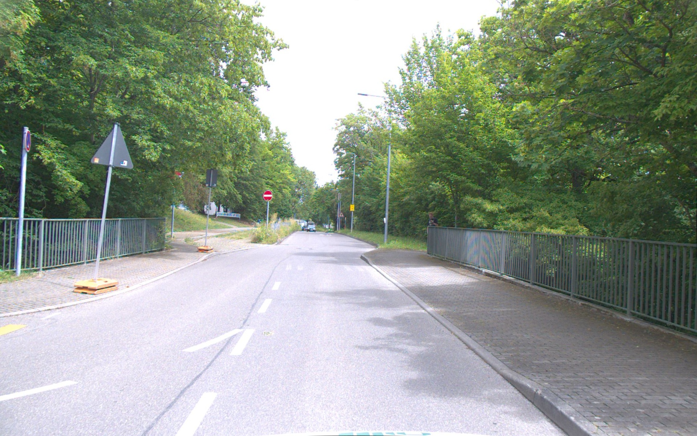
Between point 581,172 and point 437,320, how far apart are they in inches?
617

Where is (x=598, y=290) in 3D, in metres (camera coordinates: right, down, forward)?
(4.24, 1.26, 10.18)

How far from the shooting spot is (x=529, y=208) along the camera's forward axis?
1799cm

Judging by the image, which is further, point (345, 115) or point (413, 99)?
point (345, 115)

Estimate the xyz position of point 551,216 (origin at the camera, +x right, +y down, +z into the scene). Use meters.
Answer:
(5.80, 0.06, 17.17)

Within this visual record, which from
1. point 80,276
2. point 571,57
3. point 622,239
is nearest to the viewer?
point 571,57

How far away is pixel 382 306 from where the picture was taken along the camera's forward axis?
1034 centimetres

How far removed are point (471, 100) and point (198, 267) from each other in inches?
393

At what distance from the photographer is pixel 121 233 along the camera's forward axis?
16.8 meters

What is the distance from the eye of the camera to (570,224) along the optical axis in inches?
653

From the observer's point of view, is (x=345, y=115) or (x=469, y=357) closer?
(x=469, y=357)

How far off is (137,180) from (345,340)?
43.4ft

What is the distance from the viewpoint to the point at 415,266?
18.4 m

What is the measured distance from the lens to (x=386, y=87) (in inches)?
915

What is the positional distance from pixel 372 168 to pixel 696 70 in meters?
54.8

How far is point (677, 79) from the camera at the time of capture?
7183 mm

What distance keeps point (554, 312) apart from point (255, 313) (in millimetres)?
4861

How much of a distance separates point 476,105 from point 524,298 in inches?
349

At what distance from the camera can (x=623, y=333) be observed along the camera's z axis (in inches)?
301

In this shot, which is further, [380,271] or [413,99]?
[413,99]

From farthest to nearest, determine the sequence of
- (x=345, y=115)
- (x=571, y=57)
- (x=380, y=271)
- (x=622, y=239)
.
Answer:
(x=345, y=115)
(x=380, y=271)
(x=622, y=239)
(x=571, y=57)

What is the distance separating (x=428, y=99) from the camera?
63.2 feet

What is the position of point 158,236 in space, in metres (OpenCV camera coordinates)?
(-6.67, 0.71, 19.97)
